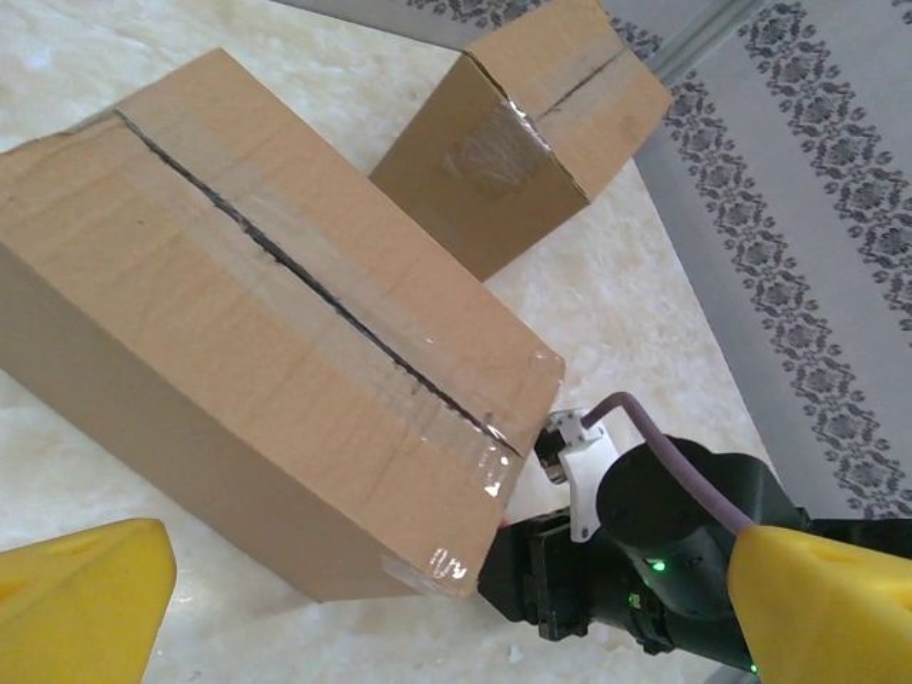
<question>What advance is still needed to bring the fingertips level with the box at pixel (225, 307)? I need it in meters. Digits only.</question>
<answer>0.127</answer>
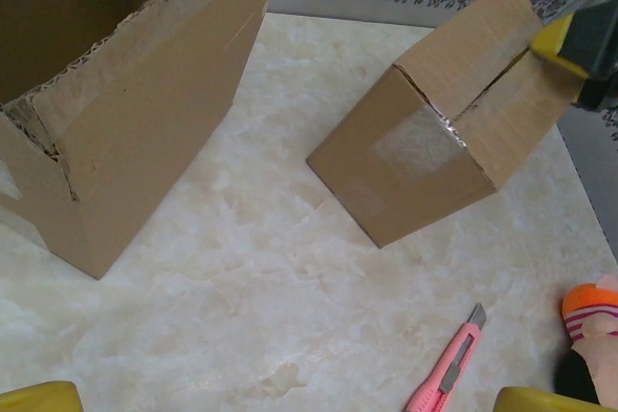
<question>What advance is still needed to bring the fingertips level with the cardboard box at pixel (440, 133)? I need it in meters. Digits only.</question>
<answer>0.269</answer>
